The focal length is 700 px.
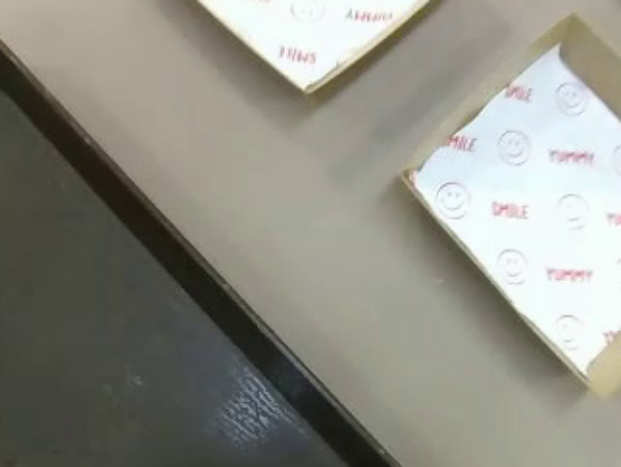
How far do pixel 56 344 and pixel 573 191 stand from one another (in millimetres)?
274

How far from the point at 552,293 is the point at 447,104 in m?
0.109

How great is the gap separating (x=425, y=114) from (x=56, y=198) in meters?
0.192

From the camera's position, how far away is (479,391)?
1.075ft

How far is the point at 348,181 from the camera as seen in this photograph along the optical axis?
343 millimetres

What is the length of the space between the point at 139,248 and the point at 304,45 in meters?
0.134

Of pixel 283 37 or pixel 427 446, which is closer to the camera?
pixel 427 446

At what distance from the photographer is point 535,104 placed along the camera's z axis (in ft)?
1.145

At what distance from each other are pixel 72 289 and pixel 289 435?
0.130m

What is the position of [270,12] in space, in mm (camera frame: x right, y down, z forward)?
(-20, -117, 356)

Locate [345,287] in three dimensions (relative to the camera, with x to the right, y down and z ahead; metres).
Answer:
(0.017, 0.026, 0.335)

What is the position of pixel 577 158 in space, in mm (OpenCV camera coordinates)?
(139, -42, 346)

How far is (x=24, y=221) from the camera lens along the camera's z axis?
33.8 cm

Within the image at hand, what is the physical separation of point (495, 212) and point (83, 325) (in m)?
0.211

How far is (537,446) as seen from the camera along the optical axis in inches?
12.73

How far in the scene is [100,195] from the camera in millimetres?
338

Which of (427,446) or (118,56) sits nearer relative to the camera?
(427,446)

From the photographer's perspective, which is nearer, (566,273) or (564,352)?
(564,352)

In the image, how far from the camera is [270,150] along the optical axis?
1.133 feet

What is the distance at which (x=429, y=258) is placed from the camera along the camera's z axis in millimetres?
337

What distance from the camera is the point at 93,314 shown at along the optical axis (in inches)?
13.00
